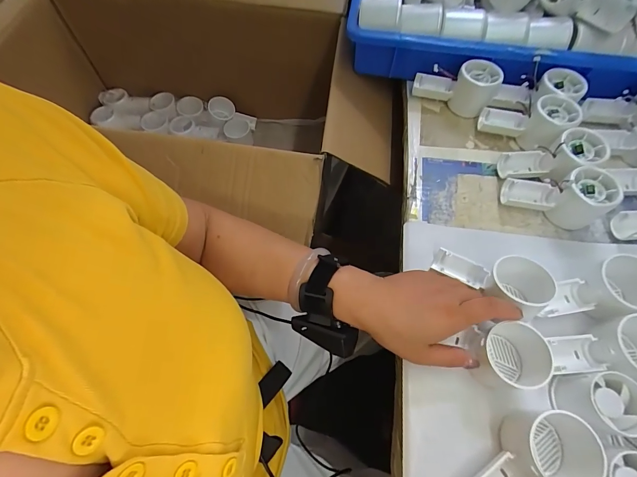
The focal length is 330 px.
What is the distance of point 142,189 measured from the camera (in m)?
0.253

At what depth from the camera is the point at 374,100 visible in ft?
1.917

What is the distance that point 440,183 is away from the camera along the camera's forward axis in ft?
1.464

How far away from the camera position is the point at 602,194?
15.28 inches

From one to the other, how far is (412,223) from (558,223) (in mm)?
187

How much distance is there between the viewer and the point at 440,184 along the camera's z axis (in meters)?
0.446

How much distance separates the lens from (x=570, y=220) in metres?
0.412

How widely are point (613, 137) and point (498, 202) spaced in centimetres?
20.2

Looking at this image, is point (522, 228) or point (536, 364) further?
point (522, 228)

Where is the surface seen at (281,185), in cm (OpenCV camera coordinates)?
(-5.2, -7.3, 45.9)

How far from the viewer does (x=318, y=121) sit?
2.605 feet

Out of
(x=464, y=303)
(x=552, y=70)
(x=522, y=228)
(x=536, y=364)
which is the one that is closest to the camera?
(x=464, y=303)

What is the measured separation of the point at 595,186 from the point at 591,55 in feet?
0.681

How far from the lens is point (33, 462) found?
0.450 feet

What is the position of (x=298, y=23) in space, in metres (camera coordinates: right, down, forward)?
(-0.036, -0.399, 0.611)

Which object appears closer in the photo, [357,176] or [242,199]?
[242,199]

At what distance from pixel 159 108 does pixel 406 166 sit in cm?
60.3

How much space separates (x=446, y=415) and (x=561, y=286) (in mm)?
196

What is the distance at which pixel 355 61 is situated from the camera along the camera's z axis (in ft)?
1.716

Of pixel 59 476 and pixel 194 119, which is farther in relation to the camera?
pixel 194 119

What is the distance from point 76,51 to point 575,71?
89.6cm

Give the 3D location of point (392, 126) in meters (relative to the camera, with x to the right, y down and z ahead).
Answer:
(0.134, -0.202, 0.596)

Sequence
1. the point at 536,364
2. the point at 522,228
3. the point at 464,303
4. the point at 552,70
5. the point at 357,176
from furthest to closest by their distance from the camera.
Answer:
the point at 357,176
the point at 552,70
the point at 522,228
the point at 536,364
the point at 464,303
